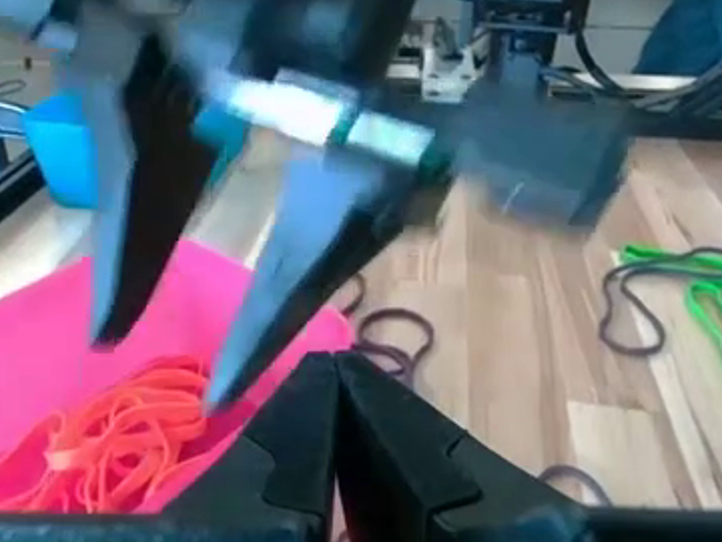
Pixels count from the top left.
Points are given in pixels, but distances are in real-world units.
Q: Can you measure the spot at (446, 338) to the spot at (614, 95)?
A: 366 mm
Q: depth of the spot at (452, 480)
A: 65 mm
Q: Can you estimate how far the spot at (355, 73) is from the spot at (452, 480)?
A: 112 mm
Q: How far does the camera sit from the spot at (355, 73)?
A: 155 mm
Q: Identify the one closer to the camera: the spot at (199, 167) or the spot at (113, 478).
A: the spot at (199, 167)
